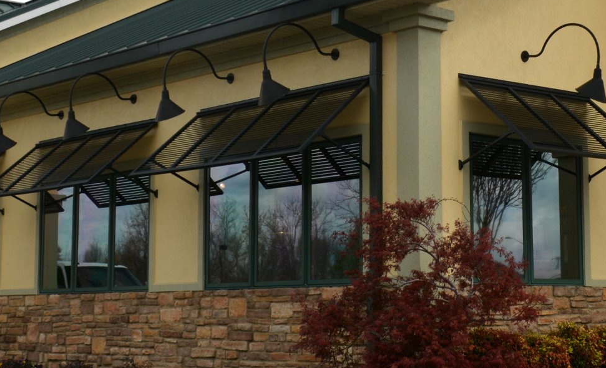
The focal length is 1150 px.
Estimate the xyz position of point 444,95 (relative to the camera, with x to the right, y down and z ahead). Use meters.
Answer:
(1.53, -0.96, 12.32)

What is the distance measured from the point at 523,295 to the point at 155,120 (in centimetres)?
643

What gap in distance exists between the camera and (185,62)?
15.5 metres

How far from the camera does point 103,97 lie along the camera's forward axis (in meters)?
17.2

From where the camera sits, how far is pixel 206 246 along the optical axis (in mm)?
14788

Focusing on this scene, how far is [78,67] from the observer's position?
1647 cm

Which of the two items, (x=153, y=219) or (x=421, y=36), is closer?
(x=421, y=36)

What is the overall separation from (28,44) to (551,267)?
532 inches

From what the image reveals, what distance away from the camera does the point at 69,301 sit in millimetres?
17087

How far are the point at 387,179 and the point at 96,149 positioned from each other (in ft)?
18.7

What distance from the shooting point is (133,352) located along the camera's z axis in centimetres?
1566

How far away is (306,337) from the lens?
11.8 m

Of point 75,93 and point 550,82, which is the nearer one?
point 550,82

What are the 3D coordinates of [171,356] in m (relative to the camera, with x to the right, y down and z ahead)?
(-1.65, 2.19, 15.02)

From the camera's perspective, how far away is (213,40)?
14.1m

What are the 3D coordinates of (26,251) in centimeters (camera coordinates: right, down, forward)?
(-424, 102, 1837)

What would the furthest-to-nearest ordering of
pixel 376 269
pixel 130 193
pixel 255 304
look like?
pixel 130 193 > pixel 255 304 > pixel 376 269

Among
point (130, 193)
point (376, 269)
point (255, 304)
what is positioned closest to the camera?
point (376, 269)

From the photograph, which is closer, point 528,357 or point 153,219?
point 528,357

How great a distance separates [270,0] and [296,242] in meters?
3.66

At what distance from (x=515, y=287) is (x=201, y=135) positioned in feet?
16.8

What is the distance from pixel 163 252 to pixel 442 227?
16.7ft

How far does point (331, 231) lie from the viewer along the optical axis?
13.2 m
